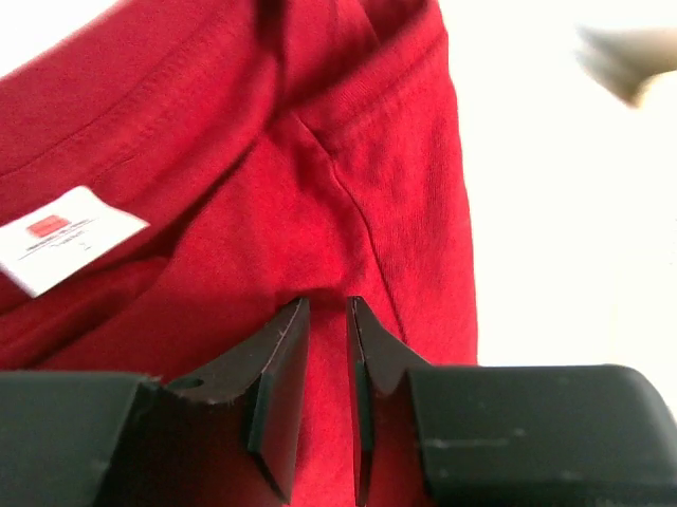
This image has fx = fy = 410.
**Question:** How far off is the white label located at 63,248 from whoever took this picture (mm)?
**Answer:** 109

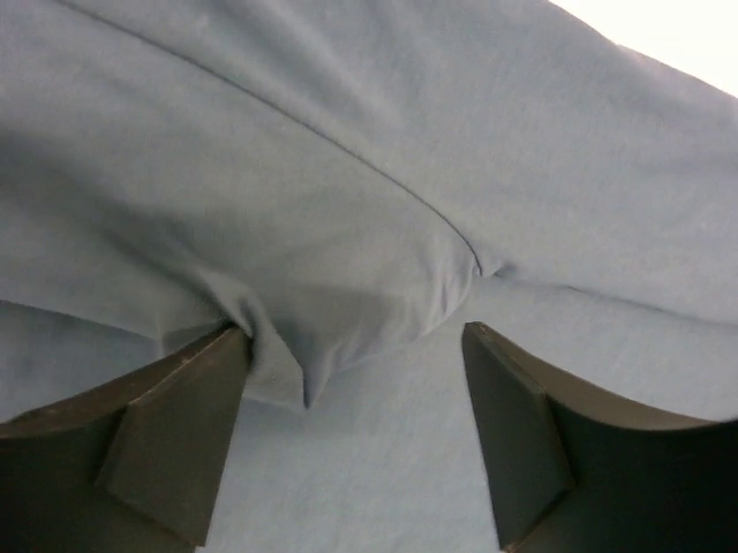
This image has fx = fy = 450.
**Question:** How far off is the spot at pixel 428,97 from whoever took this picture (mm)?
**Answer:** 193

